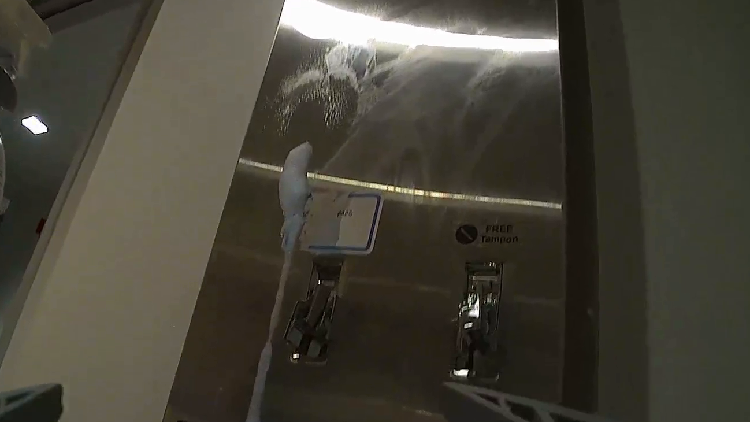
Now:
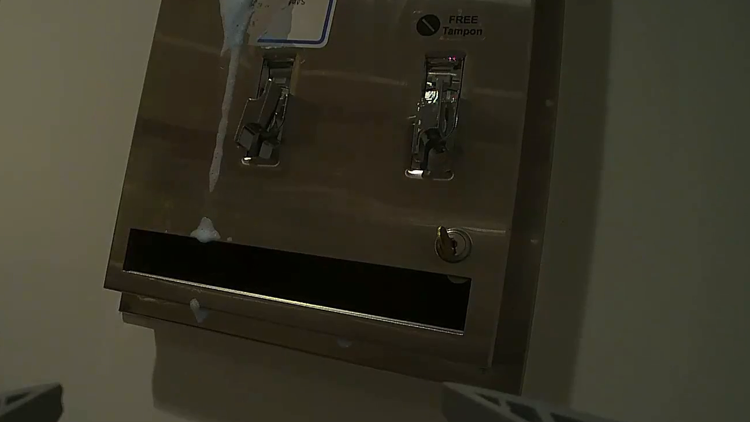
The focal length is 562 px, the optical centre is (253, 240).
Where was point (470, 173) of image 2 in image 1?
[515, 374]
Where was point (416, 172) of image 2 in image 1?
[462, 372]
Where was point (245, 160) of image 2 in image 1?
[294, 358]
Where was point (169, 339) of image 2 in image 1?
out of view
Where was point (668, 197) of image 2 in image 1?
[717, 392]
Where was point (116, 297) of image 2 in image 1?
out of view
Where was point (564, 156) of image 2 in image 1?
[610, 357]
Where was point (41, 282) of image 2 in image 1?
out of view
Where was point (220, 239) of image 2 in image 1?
out of view
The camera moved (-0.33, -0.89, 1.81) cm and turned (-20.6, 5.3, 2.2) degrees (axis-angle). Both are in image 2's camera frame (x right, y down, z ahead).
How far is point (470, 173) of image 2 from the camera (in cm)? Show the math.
In image 1: (515, 374)
Lens distortion: too large to triangulate
Estimated depth ≈ 35.4 cm
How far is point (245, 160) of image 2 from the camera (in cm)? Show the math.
In image 1: (294, 358)
Lens distortion: small
Without the rotation = (294, 358) rotated by (20.6, -5.3, -2.2) degrees = (242, 153)
Parallax in y = 153 − 160 = -7 px, too small to triangulate
Estimated depth ≈ 42.5 cm
